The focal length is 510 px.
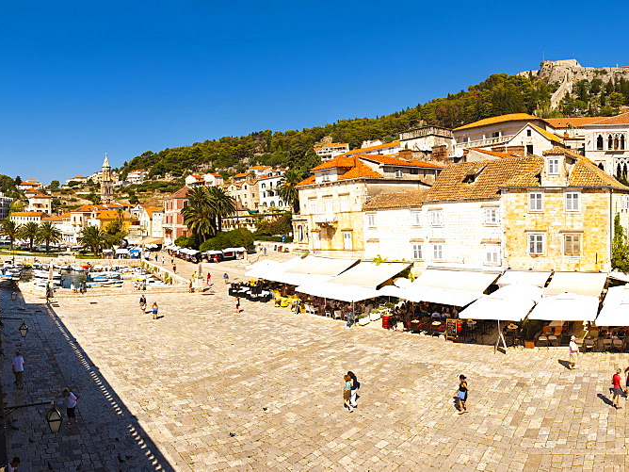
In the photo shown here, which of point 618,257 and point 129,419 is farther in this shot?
point 618,257

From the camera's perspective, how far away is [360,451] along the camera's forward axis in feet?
42.0

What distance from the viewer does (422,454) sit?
12.6 metres

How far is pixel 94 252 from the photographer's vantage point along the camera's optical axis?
77754 mm

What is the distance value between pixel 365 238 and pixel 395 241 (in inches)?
103

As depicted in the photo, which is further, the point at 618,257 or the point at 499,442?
the point at 618,257

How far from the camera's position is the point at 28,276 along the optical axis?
54.9 m

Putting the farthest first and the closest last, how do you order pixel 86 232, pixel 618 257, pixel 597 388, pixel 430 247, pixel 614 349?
pixel 86 232
pixel 430 247
pixel 618 257
pixel 614 349
pixel 597 388

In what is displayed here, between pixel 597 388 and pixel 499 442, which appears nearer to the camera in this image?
pixel 499 442

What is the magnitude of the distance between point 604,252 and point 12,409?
25.4m

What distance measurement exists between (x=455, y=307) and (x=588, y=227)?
7.62 metres

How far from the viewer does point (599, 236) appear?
25.2 meters

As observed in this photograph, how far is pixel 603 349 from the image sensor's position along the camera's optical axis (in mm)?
19925

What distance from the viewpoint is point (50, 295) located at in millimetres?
35383

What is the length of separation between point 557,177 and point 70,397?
76.7 feet

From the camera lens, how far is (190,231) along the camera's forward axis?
71380mm

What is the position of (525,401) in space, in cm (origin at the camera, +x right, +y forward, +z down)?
(636, 1540, 498)

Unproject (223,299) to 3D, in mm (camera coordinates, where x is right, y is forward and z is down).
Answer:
(-6377, 36056, 4435)

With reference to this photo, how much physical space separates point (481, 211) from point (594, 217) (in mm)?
5496

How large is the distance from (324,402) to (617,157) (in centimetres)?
5074

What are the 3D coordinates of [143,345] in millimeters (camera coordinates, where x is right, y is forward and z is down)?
(-7681, 23092, 4914)

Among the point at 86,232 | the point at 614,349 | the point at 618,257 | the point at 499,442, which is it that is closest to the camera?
the point at 499,442

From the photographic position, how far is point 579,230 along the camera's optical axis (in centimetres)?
2543
